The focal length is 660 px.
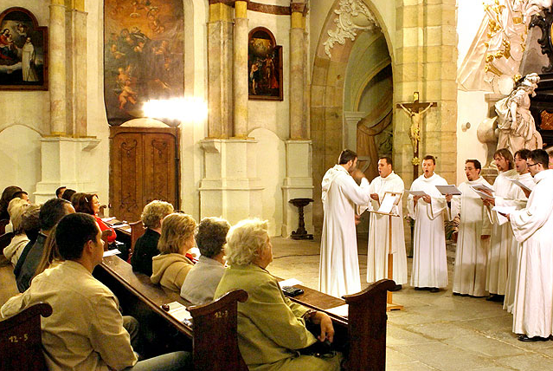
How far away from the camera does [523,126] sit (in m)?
10.1

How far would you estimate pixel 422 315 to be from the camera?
7309mm

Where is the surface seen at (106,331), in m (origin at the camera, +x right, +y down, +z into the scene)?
(-0.78, 0.66, 3.01)

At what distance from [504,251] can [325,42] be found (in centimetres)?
766

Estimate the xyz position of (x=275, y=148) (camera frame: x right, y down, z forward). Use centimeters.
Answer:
(-2, -82, 1471)

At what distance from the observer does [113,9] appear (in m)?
13.3

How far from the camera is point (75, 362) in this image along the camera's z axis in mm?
3045

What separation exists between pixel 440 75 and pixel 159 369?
859 cm

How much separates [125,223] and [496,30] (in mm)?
6891

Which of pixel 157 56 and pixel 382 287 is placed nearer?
pixel 382 287

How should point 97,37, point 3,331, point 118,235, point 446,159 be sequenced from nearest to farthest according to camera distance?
1. point 3,331
2. point 118,235
3. point 446,159
4. point 97,37

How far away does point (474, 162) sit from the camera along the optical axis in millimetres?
8277

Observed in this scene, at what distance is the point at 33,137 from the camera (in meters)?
12.6

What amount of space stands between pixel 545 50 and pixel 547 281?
8.24m

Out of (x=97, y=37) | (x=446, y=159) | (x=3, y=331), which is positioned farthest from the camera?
(x=97, y=37)

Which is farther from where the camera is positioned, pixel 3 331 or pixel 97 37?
pixel 97 37

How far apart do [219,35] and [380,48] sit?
3744mm

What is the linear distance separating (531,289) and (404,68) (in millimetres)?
5796

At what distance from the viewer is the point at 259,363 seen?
358cm

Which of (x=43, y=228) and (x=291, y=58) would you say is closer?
(x=43, y=228)

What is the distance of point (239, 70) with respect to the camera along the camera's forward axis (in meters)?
13.7

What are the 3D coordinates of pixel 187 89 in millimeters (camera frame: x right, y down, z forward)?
(-1884, -2021, 13975)

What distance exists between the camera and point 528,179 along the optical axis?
740 cm
